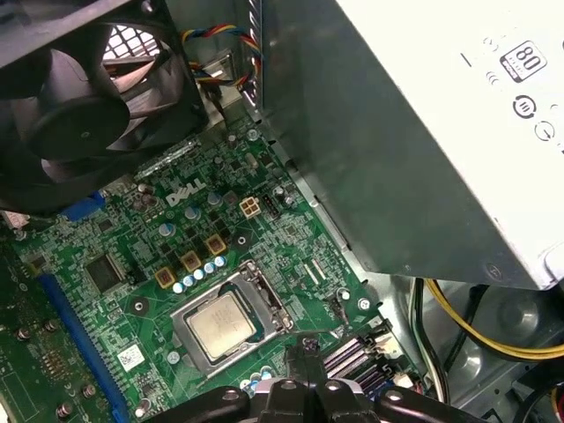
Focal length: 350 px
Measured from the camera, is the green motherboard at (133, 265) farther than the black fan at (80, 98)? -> Yes
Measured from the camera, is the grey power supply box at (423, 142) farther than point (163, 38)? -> No
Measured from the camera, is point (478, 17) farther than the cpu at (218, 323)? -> No
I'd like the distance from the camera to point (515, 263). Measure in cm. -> About 8.9 cm
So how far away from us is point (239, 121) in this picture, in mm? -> About 233 mm
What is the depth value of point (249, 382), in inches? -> About 8.3 in
